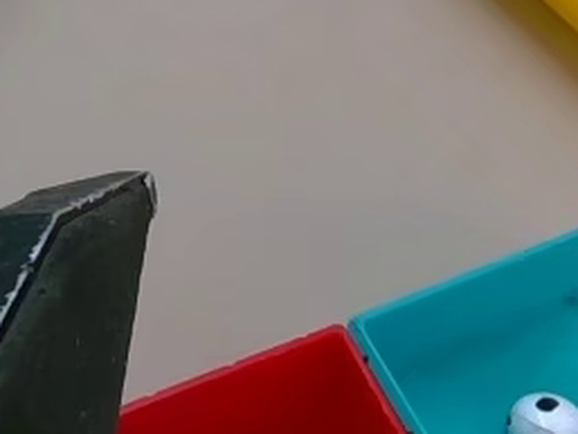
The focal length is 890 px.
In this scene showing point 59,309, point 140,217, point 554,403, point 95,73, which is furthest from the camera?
point 95,73

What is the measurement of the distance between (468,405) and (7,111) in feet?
0.425

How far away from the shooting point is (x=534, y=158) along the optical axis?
0.240 m

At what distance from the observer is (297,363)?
15.8 centimetres

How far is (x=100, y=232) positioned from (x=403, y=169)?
15.4cm

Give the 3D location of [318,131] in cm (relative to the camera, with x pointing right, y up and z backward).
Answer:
(0.8, 2.2, -23.3)

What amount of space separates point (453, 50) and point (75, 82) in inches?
4.32

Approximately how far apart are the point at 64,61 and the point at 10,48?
0.047 feet

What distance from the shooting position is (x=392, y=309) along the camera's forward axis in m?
0.165

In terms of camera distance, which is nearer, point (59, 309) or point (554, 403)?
point (59, 309)

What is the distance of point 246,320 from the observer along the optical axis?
0.642 ft

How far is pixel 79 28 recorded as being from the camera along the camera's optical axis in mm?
243

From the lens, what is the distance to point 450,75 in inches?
10.05

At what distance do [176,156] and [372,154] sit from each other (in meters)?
0.050

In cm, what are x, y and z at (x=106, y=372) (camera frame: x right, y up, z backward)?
(-1.7, -1.5, -8.8)

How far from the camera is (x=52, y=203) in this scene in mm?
81

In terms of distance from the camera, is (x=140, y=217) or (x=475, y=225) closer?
(x=140, y=217)

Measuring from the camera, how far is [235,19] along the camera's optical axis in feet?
0.839

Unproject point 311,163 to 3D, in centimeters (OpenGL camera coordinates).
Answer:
(0.6, 1.4, -22.6)

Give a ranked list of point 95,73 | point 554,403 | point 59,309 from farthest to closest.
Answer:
point 95,73 > point 554,403 > point 59,309

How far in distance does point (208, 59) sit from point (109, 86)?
2.8 cm

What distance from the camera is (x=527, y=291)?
0.623 ft
